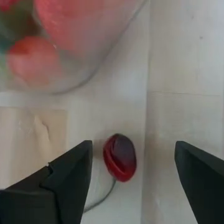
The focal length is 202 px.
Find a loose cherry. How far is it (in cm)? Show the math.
Pixel: (120, 157)
Edge pixels: (116, 133), (123, 181)
Size in pixels = √((123 − 116)² + (181 − 133)²) = 49 px
Physical size ≈ 2.4 cm
Depth = focal length × physical size ÷ size in pixels = 202 × 2.4 ÷ 49 = 9.9 cm
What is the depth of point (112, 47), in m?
0.114
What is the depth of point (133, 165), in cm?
10.0
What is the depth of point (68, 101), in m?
0.112
